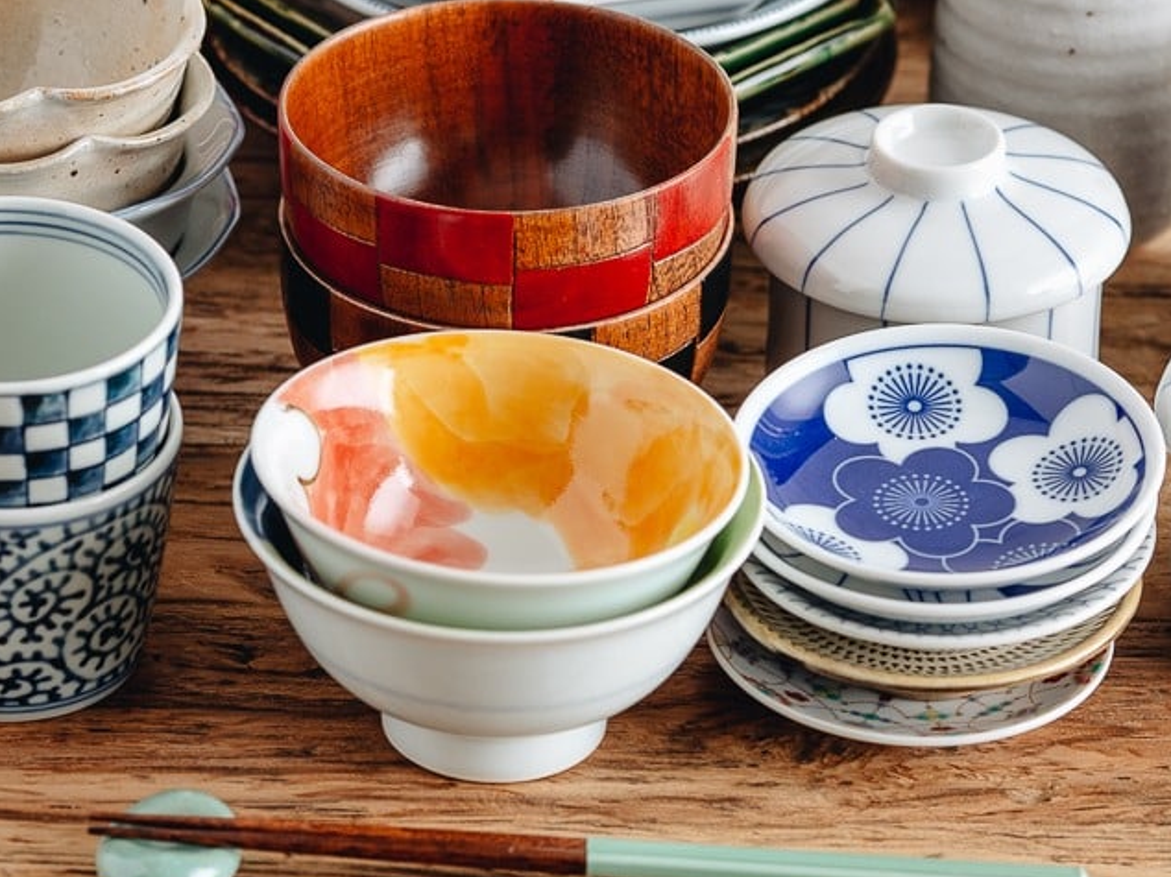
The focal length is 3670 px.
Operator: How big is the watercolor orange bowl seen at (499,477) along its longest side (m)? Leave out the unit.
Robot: 0.110
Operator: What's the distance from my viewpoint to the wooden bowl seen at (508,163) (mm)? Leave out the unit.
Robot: 920
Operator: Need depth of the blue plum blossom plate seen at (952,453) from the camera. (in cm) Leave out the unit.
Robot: 84.6
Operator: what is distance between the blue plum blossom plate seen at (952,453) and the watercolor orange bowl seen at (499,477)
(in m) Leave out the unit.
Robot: 0.105
